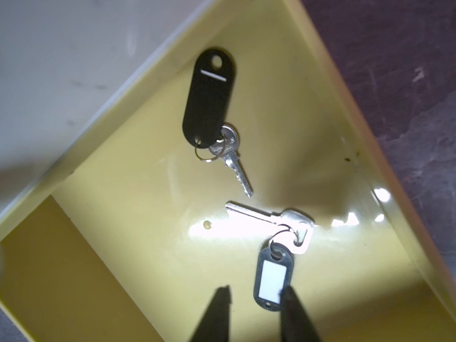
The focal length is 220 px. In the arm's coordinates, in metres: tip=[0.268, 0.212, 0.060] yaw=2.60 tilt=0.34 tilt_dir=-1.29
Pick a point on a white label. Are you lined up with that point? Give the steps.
White label: pixel (274, 272)
Where the gripper would land: (272, 240)
Error right in the picture ≈ 0.001 m
Error up in the picture ≈ -0.021 m
Picture right, in the arm's axes = (cos(yaw), sin(yaw)) = (cos(2.60), sin(2.60)) = (-0.857, 0.516)
Picture up, in the arm's axes = (-sin(yaw), cos(yaw)) = (-0.516, -0.857)
Move = error right × picture right + error up × picture up = 0.001 × (-0.857, 0.516) + (-0.021) × (-0.516, -0.857) = (0.010, 0.019) m
Goal = tip + move = (0.268, 0.212) + (0.010, 0.019) = (0.278, 0.231) m
Distance to move = √(0.010² + 0.019²) = 0.021 m
Lined up (within 0.02 m)? 0.021 ≥ 0.02, so no
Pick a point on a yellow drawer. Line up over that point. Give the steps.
Yellow drawer: pixel (124, 248)
Where the gripper would land: (272, 240)
Error right in the picture ≈ -0.111 m
Error up in the picture ≈ -0.018 m
Picture right, in the arm's axes = (cos(yaw), sin(yaw)) = (cos(2.60), sin(2.60)) = (-0.857, 0.516)
Picture up, in the arm's axes = (-sin(yaw), cos(yaw)) = (-0.516, -0.857)
Move = error right × picture right + error up × picture up = -0.111 × (-0.857, 0.516) + (-0.018) × (-0.516, -0.857) = (0.104, -0.042) m
Goal = tip + move = (0.268, 0.212) + (0.104, -0.042) = (0.372, 0.170) m
Distance to move = √(0.104² + (-0.042)²) = 0.112 m
Lined up before moving (within 0.02 m)? 0.112 ≥ 0.02, so no
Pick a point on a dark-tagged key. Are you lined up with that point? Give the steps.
Dark-tagged key: pixel (214, 71)
Where the gripper would land: (272, 240)
Error right in the picture ≈ -0.031 m
Error up in the picture ≈ 0.094 m
Picture right, in the arm's axes = (cos(yaw), sin(yaw)) = (cos(2.60), sin(2.60)) = (-0.857, 0.516)
Picture up, in the arm's axes = (-sin(yaw), cos(yaw)) = (-0.516, -0.857)
Move = error right × picture right + error up × picture up = -0.031 × (-0.857, 0.516) + 0.094 × (-0.516, -0.857) = (-0.022, -0.097) m
Goal = tip + move = (0.268, 0.212) + (-0.022, -0.097) = (0.246, 0.115) m
Distance to move = √((-0.022)² + (-0.097)²) = 0.099 m
Lined up (within 0.02 m)? 0.099 ≥ 0.02, so no
